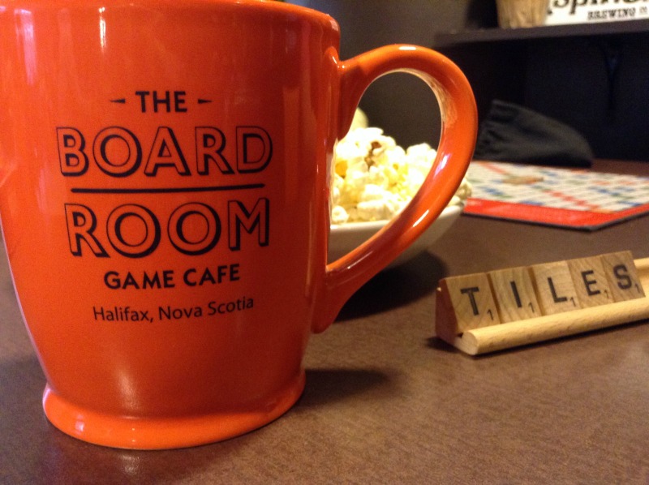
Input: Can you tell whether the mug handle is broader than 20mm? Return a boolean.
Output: true
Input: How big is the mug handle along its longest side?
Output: Somewhere around 92mm.
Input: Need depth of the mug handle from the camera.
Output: 292mm.
